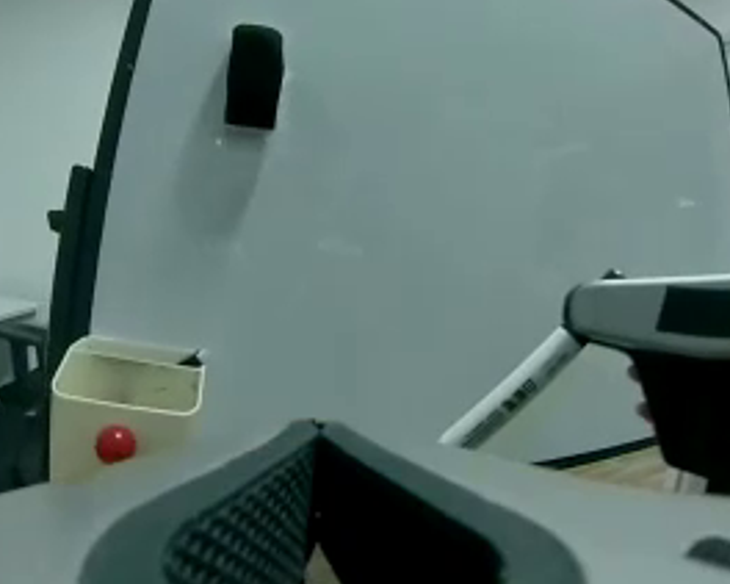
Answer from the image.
Query: Of the two, point column 92, row 106 and the marker at column 532, row 388, which is closest to the camera? Tell me briefly.
Result: The marker at column 532, row 388 is closest.
Query: Find out if point column 109, row 250 is farther than 27cm from the camera
Result: yes
Query: Depth-wise, which is further back, point column 89, row 109 or point column 158, row 264? Tell me briefly.
Result: Point column 89, row 109, by depth.
